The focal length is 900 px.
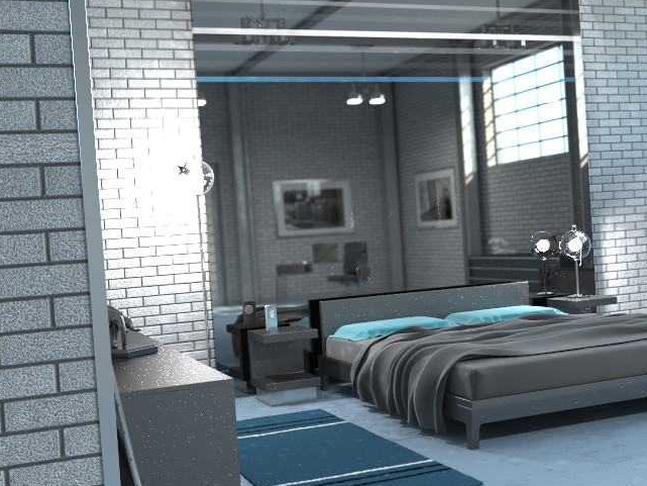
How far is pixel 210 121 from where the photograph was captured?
21.5ft

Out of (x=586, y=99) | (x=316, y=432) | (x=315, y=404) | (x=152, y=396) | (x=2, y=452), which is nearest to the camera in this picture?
(x=2, y=452)

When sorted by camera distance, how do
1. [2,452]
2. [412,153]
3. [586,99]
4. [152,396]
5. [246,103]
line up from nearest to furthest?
[2,452] → [152,396] → [246,103] → [412,153] → [586,99]

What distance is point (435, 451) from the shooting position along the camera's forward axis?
4.67 metres

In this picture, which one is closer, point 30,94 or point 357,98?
point 30,94

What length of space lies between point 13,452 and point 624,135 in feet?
23.5

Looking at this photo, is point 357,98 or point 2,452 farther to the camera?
point 357,98

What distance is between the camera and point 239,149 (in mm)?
6623

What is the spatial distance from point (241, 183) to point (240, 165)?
0.13 metres

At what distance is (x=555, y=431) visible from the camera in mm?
4906

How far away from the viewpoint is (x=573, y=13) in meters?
7.70

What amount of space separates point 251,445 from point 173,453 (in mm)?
1959

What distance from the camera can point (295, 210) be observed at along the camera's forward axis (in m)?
6.77

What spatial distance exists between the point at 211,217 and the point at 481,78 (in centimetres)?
256

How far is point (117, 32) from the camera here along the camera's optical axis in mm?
6465

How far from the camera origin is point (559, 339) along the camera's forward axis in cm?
529

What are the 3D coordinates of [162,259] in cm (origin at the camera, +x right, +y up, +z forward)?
(-118, -12, 656)

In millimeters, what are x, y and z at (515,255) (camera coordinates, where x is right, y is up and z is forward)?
(1604, -101, 7466)

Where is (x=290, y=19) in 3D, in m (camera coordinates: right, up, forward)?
(-0.25, 1.68, 6.78)

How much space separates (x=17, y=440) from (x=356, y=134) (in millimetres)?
5262

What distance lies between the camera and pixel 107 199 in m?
6.43

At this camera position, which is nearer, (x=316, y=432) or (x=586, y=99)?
(x=316, y=432)

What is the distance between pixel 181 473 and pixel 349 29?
4.59 meters
